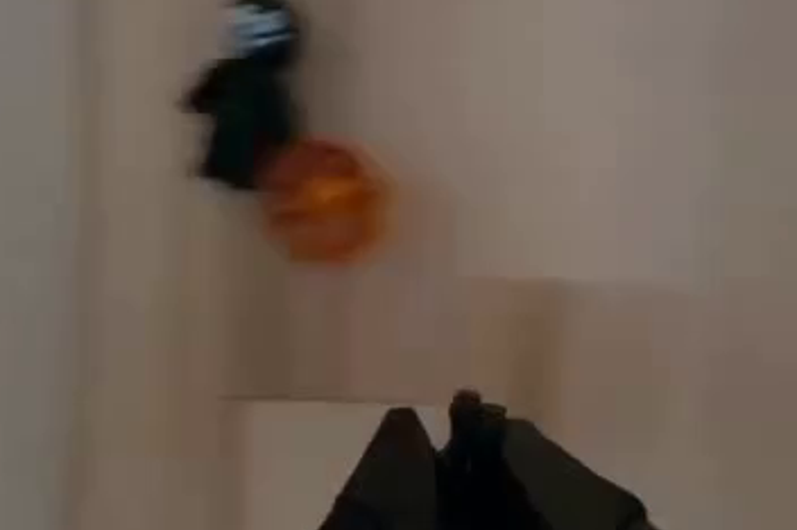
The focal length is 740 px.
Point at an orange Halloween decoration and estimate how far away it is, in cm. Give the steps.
Pixel: (322, 186)
Edge pixels: (263, 201), (386, 201)
Apparent size = 386 - 263 = 123 px
Actual size: about 2.2 cm
Depth = focal length * actual size / apparent size = 740 * 2.2 / 123 = 13.2 cm
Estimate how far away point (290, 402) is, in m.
0.145
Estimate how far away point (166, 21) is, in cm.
13.5
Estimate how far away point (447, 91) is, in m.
0.138
